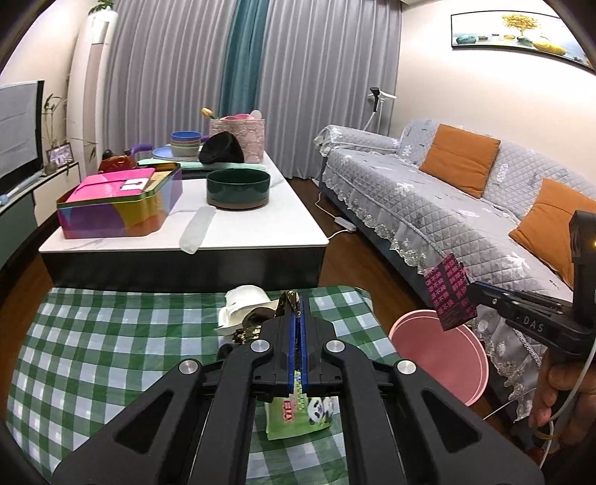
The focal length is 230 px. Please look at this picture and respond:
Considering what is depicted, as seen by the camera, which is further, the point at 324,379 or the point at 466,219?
the point at 466,219

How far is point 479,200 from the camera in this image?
976mm

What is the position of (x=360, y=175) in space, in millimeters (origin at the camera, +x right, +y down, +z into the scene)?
(353, -383, 1227)

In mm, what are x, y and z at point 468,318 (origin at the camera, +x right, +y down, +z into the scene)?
(183, 81, 187)

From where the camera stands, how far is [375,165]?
3.980 feet

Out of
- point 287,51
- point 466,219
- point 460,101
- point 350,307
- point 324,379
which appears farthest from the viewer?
point 287,51

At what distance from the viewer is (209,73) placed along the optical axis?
1.511 m

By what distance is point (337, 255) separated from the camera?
3.741 ft

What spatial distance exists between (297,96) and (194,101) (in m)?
0.951

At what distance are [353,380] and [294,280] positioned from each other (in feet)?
1.160

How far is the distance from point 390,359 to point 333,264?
774mm

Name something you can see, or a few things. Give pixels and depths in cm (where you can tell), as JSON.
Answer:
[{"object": "white coffee table", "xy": [238, 231], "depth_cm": 38.5}, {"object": "grey sofa", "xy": [463, 197]}, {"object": "colourful tin", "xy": [119, 202], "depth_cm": 28.9}, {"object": "green checked table", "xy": [93, 336]}, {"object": "dark green bowl", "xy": [238, 188], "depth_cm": 43.6}, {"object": "green panda packet", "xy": [302, 414]}]

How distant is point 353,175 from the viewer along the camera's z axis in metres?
1.304

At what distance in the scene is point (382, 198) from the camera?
1042mm

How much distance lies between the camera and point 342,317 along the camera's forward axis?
378 millimetres

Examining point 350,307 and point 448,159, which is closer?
point 350,307

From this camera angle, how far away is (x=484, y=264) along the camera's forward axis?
1.720ft

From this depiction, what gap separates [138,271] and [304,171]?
2.127 metres
